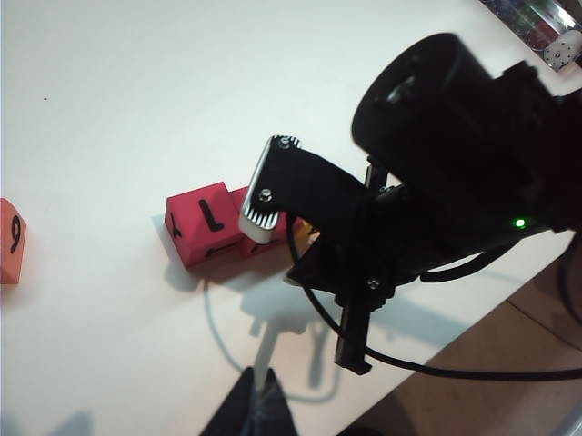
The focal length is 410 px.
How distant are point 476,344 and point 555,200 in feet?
4.166

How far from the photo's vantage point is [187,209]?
32.0 cm

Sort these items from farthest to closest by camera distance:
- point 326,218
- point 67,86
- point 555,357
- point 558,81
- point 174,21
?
point 555,357, point 558,81, point 174,21, point 67,86, point 326,218

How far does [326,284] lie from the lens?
275 millimetres

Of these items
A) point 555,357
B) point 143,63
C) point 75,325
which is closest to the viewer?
point 75,325

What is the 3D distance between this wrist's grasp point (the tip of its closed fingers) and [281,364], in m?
0.280

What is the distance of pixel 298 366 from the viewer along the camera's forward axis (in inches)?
14.35

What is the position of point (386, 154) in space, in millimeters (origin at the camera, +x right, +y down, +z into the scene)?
(40, -29, 186)

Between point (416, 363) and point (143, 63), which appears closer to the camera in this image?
point (416, 363)

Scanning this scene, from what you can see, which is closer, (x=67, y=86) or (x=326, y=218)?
(x=326, y=218)

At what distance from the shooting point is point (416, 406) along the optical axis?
115.7cm

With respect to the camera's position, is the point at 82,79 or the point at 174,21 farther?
the point at 174,21

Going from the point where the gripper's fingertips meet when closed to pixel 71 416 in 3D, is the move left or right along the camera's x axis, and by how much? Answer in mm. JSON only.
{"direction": "left", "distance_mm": 156}

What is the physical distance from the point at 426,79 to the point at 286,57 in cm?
37.6

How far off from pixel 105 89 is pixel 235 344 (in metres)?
0.284

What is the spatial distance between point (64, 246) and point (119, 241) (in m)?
0.042

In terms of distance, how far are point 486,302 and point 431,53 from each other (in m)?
0.353

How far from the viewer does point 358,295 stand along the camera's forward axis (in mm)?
262

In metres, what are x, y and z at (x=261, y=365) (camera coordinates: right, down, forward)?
(-0.032, 0.126, 0.355)

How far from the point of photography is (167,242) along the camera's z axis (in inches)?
14.72

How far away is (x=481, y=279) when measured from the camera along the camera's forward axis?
1.531 ft

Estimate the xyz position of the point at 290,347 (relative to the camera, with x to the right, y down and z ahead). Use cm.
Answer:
(-0.7, 11.5, 36.9)

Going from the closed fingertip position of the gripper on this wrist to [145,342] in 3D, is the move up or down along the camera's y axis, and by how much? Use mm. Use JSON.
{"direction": "down", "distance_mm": 62}

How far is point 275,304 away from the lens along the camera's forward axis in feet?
1.250

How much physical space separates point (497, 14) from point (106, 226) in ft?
2.323

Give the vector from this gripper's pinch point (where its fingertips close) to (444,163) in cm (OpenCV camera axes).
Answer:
(7.3, -6.2, 8.6)

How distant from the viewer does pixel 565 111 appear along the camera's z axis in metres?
0.189
